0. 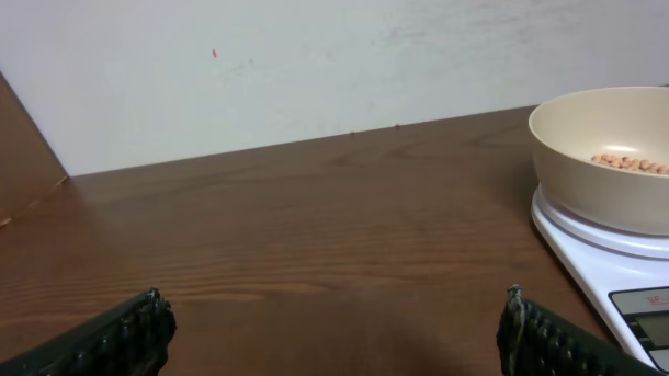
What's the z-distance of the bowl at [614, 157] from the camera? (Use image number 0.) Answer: 336 millimeters
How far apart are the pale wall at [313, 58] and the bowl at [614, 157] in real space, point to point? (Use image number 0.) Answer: 413 millimeters
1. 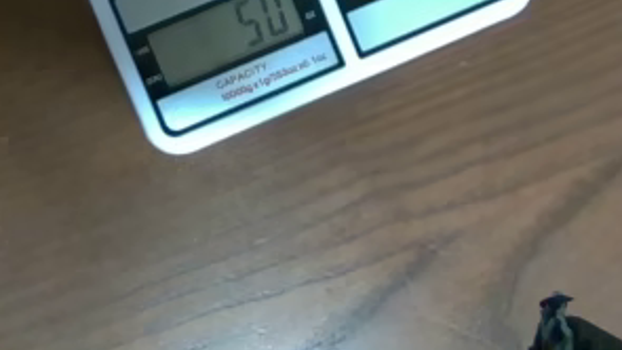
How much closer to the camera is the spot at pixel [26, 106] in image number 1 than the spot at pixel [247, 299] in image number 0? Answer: 94 millimeters
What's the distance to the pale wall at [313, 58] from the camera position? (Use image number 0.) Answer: 558 millimeters
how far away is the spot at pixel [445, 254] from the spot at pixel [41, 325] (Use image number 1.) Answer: 147 millimeters
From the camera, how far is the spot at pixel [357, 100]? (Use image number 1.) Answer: 256 millimeters
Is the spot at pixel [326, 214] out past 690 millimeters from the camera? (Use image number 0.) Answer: No
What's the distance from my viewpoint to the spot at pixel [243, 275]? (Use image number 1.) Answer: 248 millimeters
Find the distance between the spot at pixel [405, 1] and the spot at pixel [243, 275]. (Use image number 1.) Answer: 113 millimeters
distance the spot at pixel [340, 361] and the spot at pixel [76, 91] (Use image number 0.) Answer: 619 millimeters
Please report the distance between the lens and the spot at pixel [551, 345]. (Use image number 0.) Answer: 77 millimeters
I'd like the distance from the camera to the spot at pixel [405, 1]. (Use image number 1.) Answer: 243 millimeters
